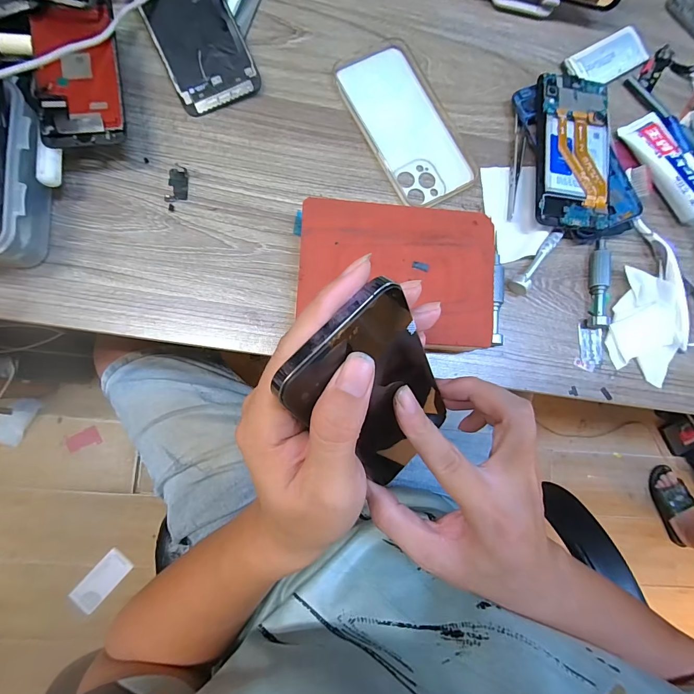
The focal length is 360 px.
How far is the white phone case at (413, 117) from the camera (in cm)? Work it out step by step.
Edges: (364, 57), (445, 199)
Real span across the view ≈ 15.8 cm
Apparent span = √((445 − 364)² + (199 − 57)²) = 163 px
Depth = focal length × real span / apparent span = 360 × 15.8 / 163 = 34.9 cm
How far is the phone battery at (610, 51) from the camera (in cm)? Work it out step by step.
Edges: (569, 75), (640, 38)
Real span across the view ≈ 8.3 cm
Apparent span = √((640 − 569)² + (75 − 38)²) = 80 px
Depth = focal length × real span / apparent span = 360 × 8.3 / 80 = 37.4 cm
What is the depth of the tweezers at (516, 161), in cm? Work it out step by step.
Edges: (518, 121), (510, 219)
Real span across the view ≈ 9.6 cm
Apparent span = √((518 − 510)² + (219 − 121)²) = 98 px
Depth = focal length × real span / apparent span = 360 × 9.6 / 98 = 35.3 cm
